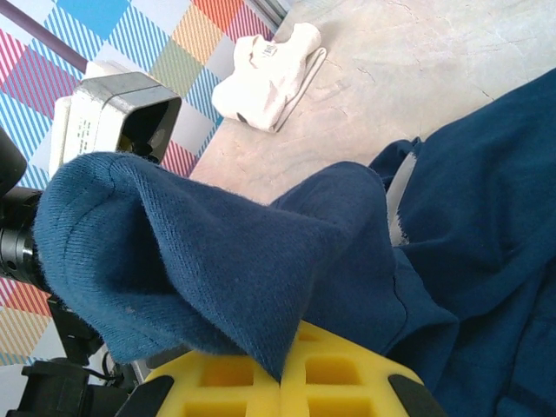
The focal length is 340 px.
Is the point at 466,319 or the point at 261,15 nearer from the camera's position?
the point at 466,319

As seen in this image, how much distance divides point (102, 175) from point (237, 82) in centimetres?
60.7

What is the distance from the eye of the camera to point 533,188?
0.742ft

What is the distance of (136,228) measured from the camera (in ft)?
0.246

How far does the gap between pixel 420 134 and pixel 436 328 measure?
0.218 m

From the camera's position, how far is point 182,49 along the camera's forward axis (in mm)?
701

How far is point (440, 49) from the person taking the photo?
37.3 centimetres

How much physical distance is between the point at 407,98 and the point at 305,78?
8.03 inches

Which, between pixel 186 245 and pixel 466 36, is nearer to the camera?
pixel 186 245

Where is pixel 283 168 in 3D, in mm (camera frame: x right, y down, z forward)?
(14, -57, 482)

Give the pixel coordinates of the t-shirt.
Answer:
[218, 270]

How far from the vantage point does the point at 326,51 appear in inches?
21.06

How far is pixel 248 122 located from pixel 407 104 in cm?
27.5

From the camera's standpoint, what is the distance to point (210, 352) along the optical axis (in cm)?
6.8

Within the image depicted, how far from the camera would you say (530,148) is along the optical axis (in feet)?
0.792

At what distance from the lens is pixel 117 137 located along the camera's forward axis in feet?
0.459

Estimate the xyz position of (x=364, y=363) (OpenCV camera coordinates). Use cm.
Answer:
(1.8, 3.0, 6.7)

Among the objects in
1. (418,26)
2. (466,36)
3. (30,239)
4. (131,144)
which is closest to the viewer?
(131,144)
